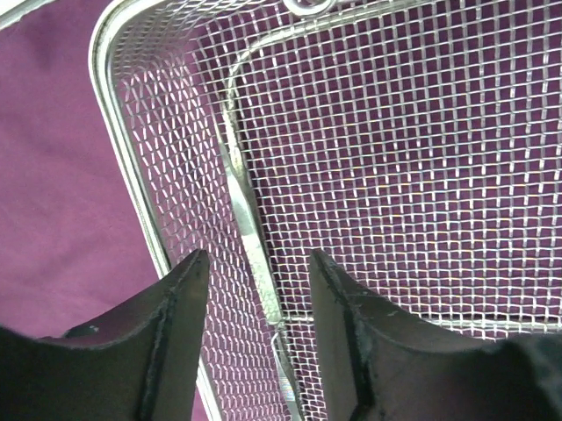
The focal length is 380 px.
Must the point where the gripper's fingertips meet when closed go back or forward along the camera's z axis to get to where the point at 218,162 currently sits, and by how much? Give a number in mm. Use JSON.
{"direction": "forward", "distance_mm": 44}

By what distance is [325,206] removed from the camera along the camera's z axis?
0.192 metres

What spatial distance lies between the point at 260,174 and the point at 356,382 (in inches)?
5.27

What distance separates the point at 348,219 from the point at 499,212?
0.066 metres

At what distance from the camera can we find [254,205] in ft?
0.658

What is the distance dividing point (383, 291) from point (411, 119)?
0.091 meters

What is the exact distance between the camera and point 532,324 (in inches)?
7.43

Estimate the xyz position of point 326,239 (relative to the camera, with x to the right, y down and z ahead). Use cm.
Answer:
(2.3, 1.5, 20.1)

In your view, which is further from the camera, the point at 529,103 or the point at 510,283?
the point at 510,283

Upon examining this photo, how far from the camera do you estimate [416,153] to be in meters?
0.172

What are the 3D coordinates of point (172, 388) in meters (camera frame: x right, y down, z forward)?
(-0.025, 0.040, 0.084)

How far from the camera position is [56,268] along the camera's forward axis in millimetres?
265

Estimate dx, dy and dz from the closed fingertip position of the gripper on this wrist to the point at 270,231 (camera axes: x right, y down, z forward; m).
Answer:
(0.003, -0.008, 0.058)

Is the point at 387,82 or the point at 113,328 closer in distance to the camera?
the point at 113,328

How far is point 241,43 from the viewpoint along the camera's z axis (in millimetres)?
172

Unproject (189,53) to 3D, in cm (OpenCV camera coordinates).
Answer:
(-4.2, -7.2, 17.1)

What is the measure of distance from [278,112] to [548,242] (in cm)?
13.3

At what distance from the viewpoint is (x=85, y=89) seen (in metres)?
0.202

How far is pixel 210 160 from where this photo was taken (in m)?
0.193

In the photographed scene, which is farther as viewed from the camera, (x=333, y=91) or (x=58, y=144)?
(x=58, y=144)

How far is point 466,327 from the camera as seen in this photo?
0.653ft

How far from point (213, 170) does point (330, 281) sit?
0.105 m

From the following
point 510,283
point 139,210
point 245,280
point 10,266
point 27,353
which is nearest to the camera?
point 27,353

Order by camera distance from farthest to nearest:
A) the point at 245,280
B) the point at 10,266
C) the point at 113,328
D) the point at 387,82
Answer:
1. the point at 10,266
2. the point at 245,280
3. the point at 387,82
4. the point at 113,328

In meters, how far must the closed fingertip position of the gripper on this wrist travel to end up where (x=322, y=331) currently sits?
0.044

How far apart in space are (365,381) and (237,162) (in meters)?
0.140

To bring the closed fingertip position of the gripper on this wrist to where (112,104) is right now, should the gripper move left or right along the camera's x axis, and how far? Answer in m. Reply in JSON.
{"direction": "left", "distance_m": 0.048}
